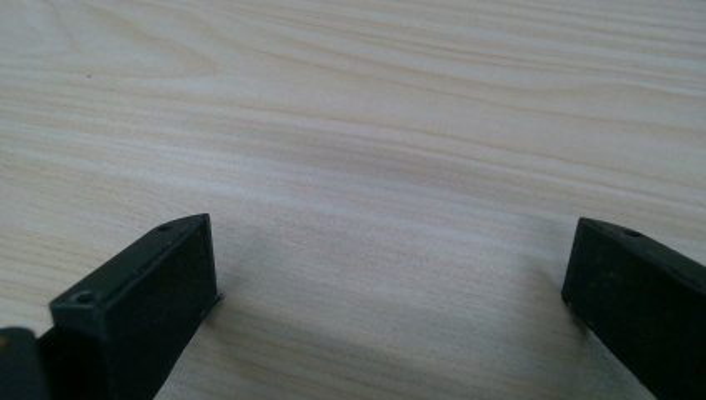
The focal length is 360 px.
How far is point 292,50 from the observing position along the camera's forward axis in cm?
14.1

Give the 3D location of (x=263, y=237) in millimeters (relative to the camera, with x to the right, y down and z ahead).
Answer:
(-26, 11, 108)

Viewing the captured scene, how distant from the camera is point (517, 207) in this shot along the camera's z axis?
112mm

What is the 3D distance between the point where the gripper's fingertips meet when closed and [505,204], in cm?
3.9

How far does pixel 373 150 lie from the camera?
121 mm

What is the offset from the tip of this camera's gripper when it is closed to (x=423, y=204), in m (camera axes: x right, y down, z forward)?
(0.013, -0.005, 0.000)

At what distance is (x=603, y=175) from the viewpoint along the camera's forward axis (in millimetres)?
117

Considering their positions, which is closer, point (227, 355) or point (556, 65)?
point (227, 355)

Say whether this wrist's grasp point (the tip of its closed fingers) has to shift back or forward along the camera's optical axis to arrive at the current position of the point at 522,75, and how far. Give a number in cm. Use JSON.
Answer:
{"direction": "forward", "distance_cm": 2.3}

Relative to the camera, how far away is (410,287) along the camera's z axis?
10.2 cm

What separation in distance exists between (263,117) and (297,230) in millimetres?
44

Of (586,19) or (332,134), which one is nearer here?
(332,134)

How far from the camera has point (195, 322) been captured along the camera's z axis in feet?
0.24

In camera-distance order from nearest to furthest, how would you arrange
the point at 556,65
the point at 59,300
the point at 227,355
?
the point at 59,300, the point at 227,355, the point at 556,65

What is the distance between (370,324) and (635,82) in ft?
0.43

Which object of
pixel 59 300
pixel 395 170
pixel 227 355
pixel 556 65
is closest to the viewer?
pixel 59 300

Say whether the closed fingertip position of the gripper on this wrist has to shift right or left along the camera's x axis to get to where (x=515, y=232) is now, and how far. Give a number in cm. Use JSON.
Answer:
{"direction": "right", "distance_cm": 4.0}

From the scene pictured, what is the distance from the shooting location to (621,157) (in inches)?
4.73

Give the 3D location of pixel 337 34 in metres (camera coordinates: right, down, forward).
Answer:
(-0.006, -0.066, 0.145)

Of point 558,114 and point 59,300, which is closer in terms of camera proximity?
point 59,300

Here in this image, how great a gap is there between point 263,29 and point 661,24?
163 millimetres

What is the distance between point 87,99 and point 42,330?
8.2cm

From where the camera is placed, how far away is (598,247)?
0.250 ft

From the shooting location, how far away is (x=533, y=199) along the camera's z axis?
113 millimetres

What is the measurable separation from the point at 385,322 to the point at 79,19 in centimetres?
17.1

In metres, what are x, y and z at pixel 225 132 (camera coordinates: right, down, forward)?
(-0.043, -0.023, 0.124)

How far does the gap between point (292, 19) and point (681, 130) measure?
0.492ft
